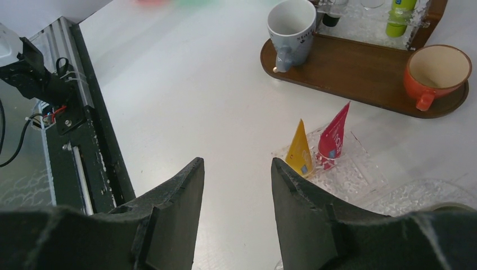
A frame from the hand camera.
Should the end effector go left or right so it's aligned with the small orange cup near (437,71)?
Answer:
Easy: right.
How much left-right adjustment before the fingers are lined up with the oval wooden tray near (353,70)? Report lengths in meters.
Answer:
Around 0.18 m to the right.
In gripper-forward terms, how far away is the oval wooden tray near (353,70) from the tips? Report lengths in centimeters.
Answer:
Still 24 cm.
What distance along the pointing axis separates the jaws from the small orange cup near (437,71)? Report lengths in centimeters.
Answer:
17 cm forward.
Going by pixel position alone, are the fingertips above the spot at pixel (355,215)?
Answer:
Yes.
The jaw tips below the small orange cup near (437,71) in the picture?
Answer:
Yes.
